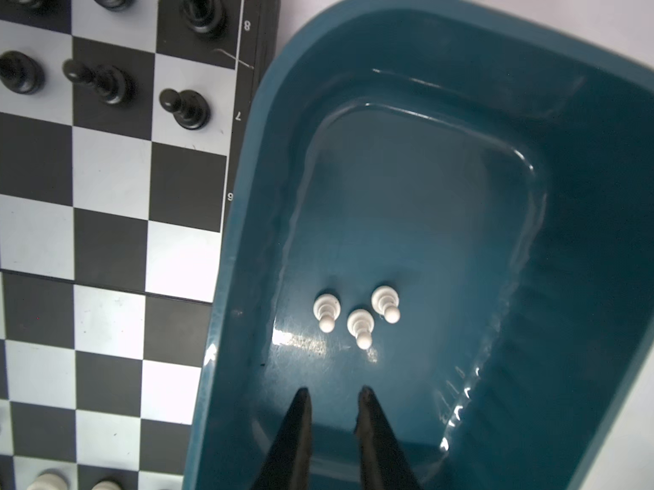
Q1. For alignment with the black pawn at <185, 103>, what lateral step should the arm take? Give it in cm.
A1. left by 6.0

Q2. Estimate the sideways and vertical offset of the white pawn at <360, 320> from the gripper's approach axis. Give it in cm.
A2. right by 1.9 / down by 2.5

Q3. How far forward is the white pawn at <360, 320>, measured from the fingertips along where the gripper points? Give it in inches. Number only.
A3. 2.6

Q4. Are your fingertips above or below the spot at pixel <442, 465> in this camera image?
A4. Above.

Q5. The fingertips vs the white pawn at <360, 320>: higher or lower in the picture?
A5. Lower.

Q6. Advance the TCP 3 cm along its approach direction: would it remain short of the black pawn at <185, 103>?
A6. Yes.

